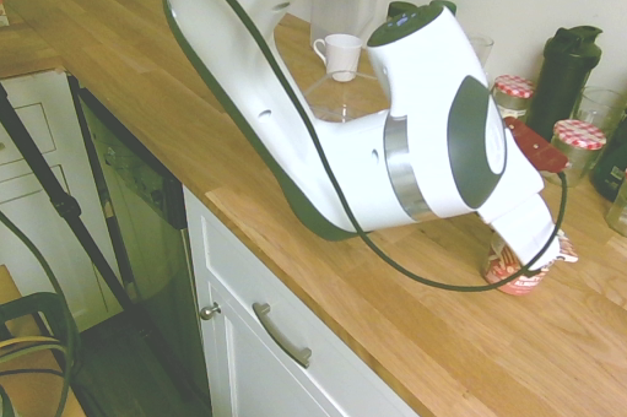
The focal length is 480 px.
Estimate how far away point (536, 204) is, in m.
0.429
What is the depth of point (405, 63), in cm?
36.5
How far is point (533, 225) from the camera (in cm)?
43.0
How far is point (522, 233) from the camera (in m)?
0.432
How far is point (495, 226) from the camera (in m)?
0.438
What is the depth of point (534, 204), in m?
0.430
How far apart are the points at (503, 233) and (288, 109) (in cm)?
22.2
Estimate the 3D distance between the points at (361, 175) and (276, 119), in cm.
7.5
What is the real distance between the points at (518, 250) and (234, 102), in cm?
28.3
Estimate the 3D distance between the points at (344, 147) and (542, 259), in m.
0.223
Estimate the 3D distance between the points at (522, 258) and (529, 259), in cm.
0.8
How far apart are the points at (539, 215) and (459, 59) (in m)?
0.158
